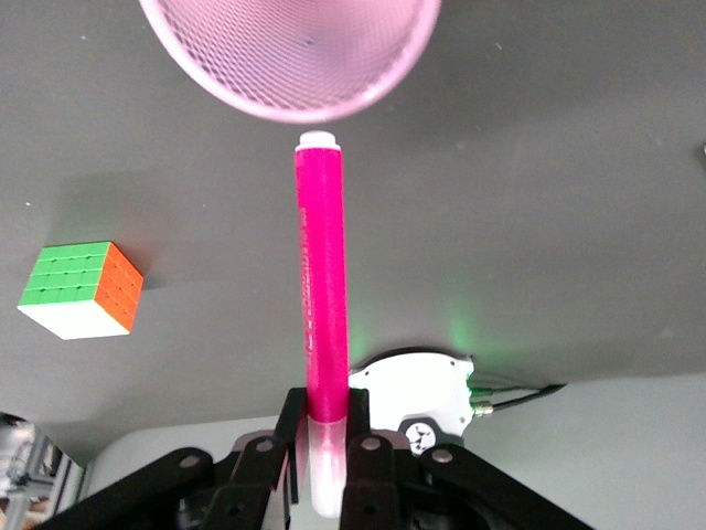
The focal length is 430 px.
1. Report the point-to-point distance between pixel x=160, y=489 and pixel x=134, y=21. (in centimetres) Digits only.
22.7
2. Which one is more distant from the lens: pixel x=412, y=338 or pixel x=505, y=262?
pixel x=412, y=338
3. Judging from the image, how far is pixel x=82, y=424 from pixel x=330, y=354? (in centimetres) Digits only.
85.6
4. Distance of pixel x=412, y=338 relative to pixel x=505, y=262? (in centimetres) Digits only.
18.4
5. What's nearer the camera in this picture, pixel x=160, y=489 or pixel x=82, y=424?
pixel x=160, y=489
